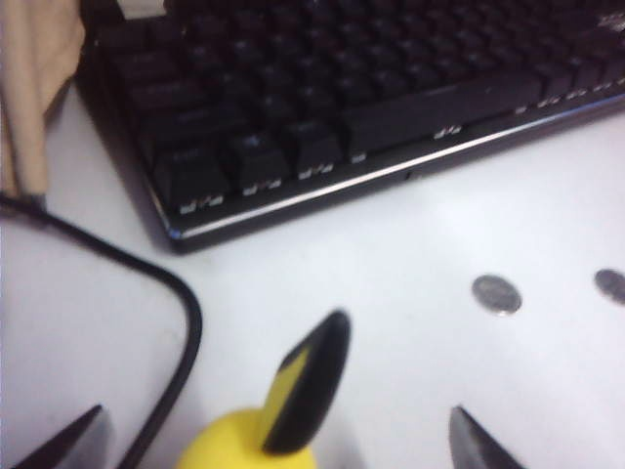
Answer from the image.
how far is the beige box at column 34, row 79 off the gripper centerline, left or right? -> About 8.9 cm to the left, I think.
Is the beige box at column 34, row 79 still farther away than 14 cm along the line the tool tip is pointing? -> No
Looking through the wrist camera, do I go up or down to face the beige box at column 34, row 79 head-on? -> Looks like up.
